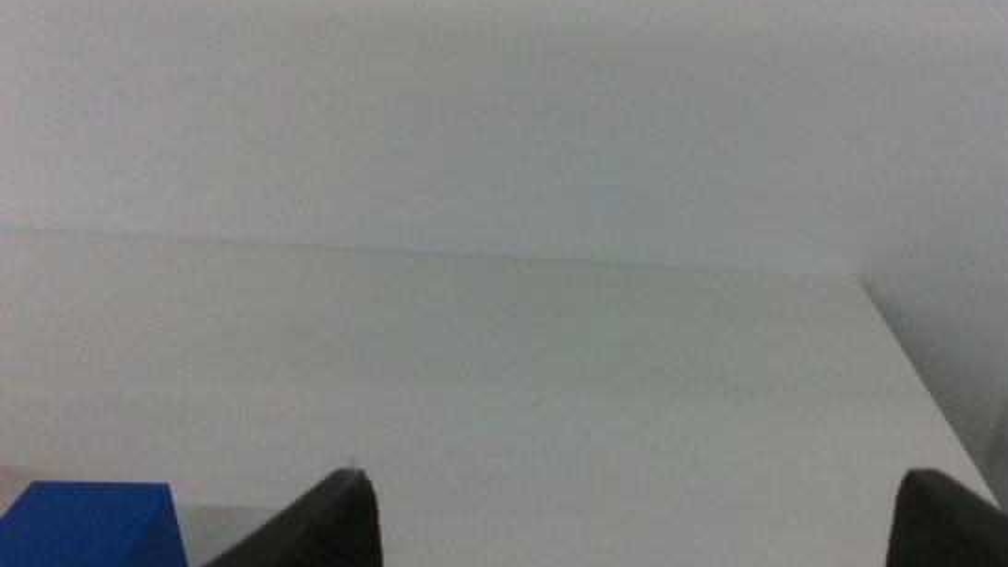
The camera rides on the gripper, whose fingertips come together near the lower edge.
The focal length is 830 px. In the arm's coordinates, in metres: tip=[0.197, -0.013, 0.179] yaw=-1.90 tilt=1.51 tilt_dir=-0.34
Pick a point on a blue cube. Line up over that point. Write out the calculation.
Blue cube: pixel (91, 554)
Where the gripper would land: below the image
Gap right in the image ~ -0.165 m
Gap up in the image ~ 0.124 m
Image right, in the arm's axes = (cos(yaw), sin(yaw)) = (cos(-1.90), sin(-1.90)) = (-0.323, -0.946)
Image up, in the arm's axes = (-sin(yaw), cos(yaw)) = (0.946, -0.323)
Move = gap right * image right + gap up * image up = -0.165 * (-0.323, -0.946) + 0.124 * (0.946, -0.323) = (0.171, 0.116) m
Goal = tip + move = (0.197, -0.013) + (0.171, 0.116) = (0.368, 0.103) m
Distance to move = sqrt(0.171**2 + 0.116**2) = 0.207 m
Lined up before moving (within 0.02 m)? 0.207 >= 0.02, so no
